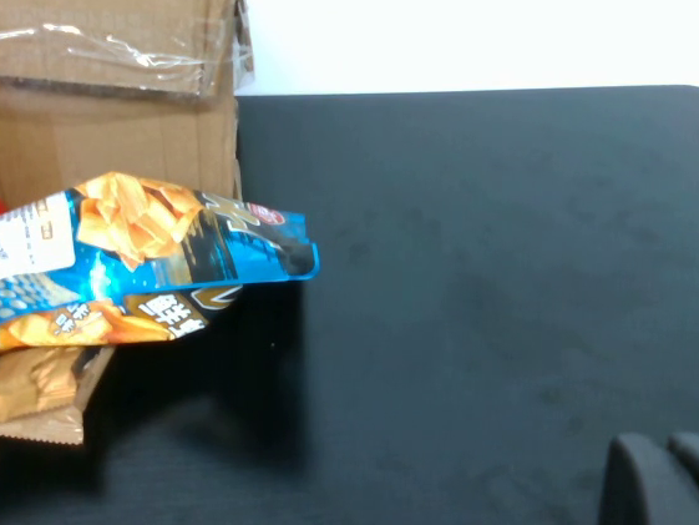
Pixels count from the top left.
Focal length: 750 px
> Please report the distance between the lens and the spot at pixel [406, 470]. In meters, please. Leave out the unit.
0.36
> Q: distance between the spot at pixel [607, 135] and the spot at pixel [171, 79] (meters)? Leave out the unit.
0.36
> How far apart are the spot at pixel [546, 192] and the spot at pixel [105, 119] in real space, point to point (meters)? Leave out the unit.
0.30
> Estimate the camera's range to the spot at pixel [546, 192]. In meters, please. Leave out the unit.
0.54
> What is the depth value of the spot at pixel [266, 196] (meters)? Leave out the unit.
0.52
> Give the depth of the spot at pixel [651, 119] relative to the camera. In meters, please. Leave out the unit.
0.63
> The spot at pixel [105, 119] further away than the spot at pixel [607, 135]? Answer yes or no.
No.
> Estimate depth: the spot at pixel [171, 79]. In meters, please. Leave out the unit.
0.40
